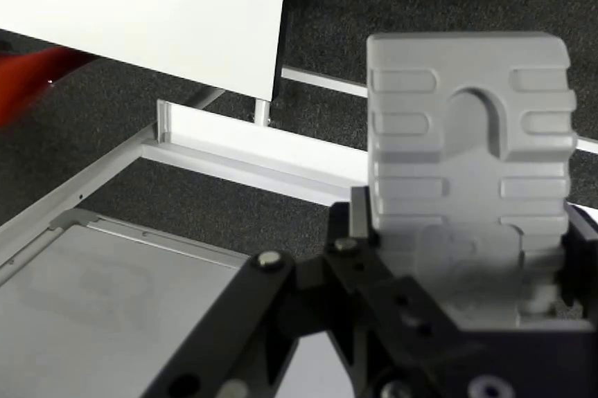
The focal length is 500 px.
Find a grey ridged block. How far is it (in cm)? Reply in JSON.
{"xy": [471, 99], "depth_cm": 13.6}
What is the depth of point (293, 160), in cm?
78.1
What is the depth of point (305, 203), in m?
1.901
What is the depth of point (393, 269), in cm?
13.9
